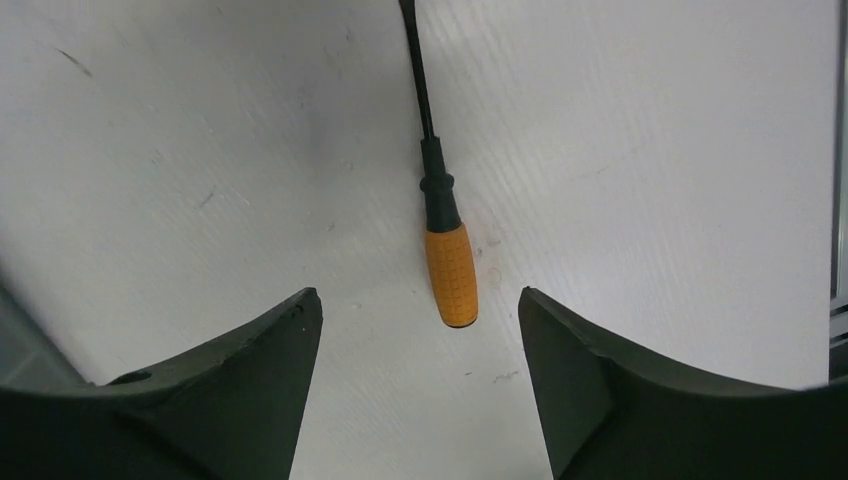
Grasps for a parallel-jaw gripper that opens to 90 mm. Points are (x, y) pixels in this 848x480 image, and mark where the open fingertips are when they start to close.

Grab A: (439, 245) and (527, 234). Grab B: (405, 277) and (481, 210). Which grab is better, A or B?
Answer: B

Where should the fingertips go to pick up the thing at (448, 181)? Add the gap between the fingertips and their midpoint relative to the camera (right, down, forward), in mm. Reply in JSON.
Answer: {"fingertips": [[401, 236], [487, 219]], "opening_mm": 43, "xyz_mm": [10, -8, 214]}

